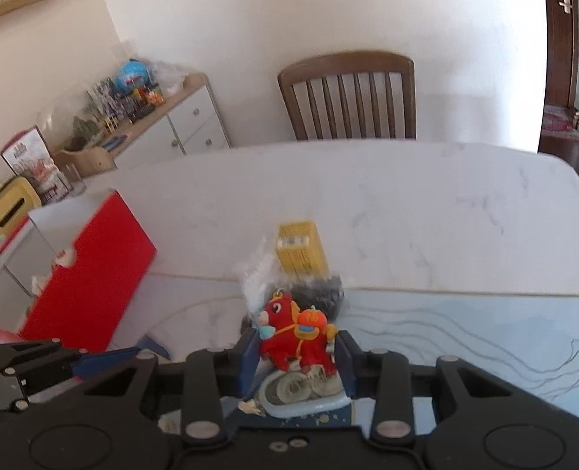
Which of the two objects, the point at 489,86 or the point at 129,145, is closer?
the point at 129,145

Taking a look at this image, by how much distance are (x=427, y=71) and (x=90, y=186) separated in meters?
1.103

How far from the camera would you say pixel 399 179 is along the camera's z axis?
0.403 metres

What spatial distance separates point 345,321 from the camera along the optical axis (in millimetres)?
272

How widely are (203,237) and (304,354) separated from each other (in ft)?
1.005

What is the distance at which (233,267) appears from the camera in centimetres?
36.0

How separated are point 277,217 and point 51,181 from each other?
705 millimetres

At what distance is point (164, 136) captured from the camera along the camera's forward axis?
957 millimetres

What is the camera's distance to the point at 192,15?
97.9 centimetres

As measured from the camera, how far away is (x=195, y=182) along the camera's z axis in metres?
0.539

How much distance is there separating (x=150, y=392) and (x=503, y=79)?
49.96 inches

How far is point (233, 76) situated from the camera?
114.0 centimetres

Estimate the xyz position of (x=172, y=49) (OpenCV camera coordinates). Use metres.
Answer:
(-0.471, -0.759, 1.093)

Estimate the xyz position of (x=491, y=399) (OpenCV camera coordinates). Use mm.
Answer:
(47, 37, 57)

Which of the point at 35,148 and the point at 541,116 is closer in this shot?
the point at 35,148

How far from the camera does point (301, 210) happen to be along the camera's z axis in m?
0.403

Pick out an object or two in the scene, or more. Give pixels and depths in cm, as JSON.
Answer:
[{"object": "red plush keychain", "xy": [295, 334], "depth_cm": 14.1}]

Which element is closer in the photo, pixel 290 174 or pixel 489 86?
pixel 290 174
